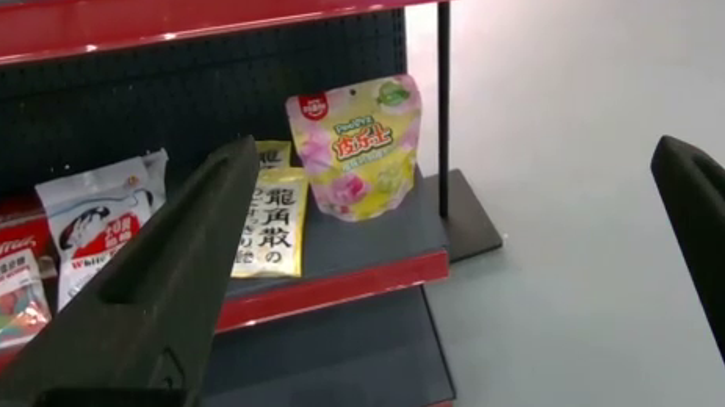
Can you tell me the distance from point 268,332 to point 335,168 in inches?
21.34

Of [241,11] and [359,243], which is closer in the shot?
[241,11]

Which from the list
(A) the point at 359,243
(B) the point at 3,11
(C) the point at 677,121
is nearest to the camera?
(B) the point at 3,11

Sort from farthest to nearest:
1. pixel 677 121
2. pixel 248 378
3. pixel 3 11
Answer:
pixel 677 121, pixel 248 378, pixel 3 11

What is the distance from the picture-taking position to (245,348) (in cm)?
109.9

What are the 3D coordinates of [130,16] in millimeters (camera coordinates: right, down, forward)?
(-170, -139, 397)

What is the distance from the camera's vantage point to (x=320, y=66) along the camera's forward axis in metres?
0.83

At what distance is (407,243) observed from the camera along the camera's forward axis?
733 millimetres

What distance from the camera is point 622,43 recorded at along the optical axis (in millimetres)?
1835

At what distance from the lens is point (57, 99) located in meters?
0.80

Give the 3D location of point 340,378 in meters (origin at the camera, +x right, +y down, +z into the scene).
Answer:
(-0.038, 0.340, 1.045)

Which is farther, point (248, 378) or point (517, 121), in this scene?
point (517, 121)

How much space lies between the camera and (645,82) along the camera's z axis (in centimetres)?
168.8

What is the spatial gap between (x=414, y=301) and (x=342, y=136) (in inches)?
22.23

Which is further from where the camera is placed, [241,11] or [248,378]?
[248,378]

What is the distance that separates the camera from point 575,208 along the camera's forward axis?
1.37 m

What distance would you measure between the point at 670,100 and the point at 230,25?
167.8 cm

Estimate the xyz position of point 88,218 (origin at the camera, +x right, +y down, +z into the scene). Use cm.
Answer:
(-37.3, 1.9, 75.8)

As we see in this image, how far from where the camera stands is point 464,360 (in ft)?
3.68

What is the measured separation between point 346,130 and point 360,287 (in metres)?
0.22

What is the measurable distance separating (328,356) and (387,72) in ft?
1.90

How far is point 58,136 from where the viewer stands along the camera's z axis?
0.84m

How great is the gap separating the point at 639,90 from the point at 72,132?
1637mm
